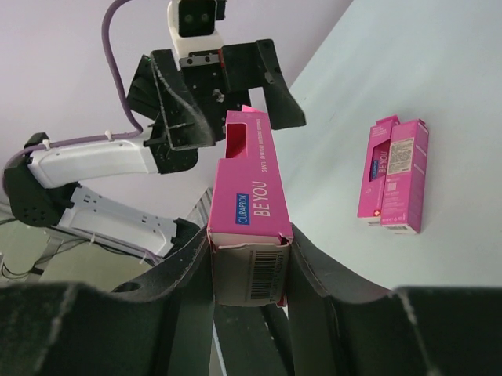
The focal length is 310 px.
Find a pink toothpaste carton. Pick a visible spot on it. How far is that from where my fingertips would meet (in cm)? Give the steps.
Where the fingertips would meet: pixel (251, 224), depth ≈ 14.9 cm
Pink toothpaste carton: pixel (379, 144), depth ≈ 46.0 cm
Forward = object depth - fingertip depth = 46.0 - 14.9 = 31.1 cm
Right of the fingertips ≈ 18.9 cm
Down from the fingertips ≈ -8.5 cm
Straight-line distance = √(forward² + right² + down²) = √(31.1² + 18.9² + (-8.5)²) = 37.4 cm
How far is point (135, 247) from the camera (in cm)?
92.3
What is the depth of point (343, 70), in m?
0.672
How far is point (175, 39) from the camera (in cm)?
33.6
